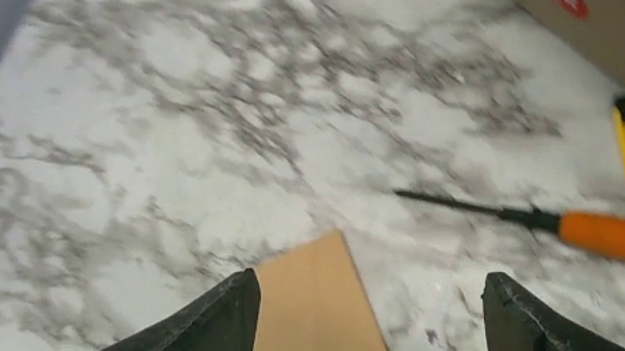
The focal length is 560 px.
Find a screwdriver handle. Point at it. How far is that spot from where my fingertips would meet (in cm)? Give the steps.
Where the fingertips would meet: pixel (369, 288), depth: about 14.9 cm
Screwdriver handle: pixel (607, 236), depth: about 35.2 cm
Forward = object depth - fingertip depth = 35.2 - 14.9 = 20.3 cm
Right of the fingertips: about 14.4 cm
Down from the fingertips: about -0.6 cm
Total distance = sqrt(forward^2 + right^2 + down^2) = sqrt(20.3^2 + 14.4^2 + (-0.6)^2) = 24.9 cm
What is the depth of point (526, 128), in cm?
40.7
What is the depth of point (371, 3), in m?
0.466
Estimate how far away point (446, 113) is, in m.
0.426
